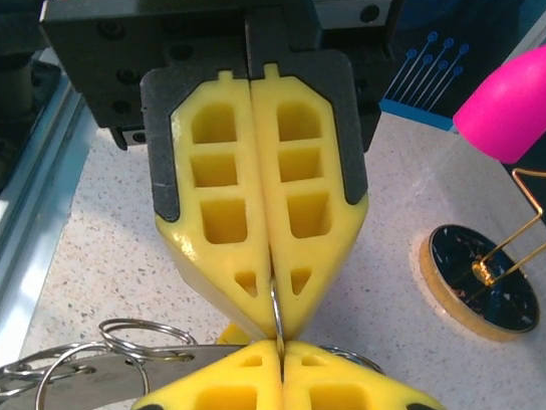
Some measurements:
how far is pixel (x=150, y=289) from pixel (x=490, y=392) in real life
34.0 cm
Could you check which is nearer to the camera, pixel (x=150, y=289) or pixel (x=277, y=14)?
Pixel (x=277, y=14)
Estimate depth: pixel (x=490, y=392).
37.6 cm
